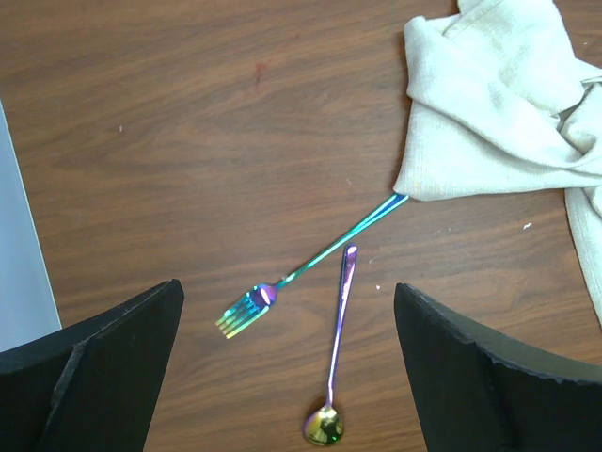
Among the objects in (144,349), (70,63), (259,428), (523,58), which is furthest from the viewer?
(259,428)

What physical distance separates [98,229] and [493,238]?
0.37 meters

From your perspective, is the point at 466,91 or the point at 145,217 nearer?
the point at 466,91

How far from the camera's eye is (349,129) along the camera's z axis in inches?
13.07

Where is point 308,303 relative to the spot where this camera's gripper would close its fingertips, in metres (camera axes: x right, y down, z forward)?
(0.010, 0.047, 0.203)

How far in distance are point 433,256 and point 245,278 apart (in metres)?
0.18

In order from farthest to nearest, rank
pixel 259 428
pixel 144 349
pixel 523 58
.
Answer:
pixel 259 428 > pixel 523 58 > pixel 144 349

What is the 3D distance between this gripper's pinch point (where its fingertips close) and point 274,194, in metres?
0.20

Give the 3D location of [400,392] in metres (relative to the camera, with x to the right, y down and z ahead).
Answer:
(0.093, 0.162, 0.362)

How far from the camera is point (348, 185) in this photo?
0.34 m

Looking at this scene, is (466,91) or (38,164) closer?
(466,91)

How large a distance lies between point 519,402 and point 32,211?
16.08 inches

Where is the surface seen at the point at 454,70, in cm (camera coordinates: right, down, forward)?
(12.6, -13.5, 31.0)

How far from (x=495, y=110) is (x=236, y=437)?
1.269 ft

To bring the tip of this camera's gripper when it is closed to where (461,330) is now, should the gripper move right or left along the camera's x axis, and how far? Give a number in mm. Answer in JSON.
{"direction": "right", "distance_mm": 48}

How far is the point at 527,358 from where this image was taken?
0.07m

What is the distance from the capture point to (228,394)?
36.3 cm

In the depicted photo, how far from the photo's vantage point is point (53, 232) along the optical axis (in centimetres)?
34.3

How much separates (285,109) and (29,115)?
23.3 cm

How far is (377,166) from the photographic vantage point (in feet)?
1.10

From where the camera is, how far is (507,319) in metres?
0.35

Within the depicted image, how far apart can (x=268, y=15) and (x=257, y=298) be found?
25.5cm

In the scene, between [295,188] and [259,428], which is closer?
[295,188]

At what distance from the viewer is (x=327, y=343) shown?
356mm

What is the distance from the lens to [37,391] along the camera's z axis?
0.221 ft

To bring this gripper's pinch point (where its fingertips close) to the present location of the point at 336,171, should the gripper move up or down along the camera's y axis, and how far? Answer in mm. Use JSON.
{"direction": "up", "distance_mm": 77}

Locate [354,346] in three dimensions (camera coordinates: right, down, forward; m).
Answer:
(0.046, 0.114, 0.357)
